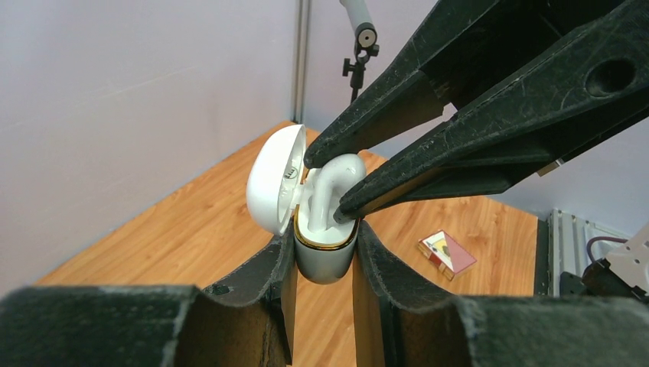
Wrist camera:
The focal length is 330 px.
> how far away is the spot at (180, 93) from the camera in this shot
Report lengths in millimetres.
around 614mm
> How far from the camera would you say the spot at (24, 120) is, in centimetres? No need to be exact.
around 42cm
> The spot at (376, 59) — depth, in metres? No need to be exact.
around 0.80m
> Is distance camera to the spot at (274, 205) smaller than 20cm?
yes
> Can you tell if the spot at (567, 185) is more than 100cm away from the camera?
no
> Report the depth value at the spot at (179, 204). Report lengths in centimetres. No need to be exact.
around 66cm
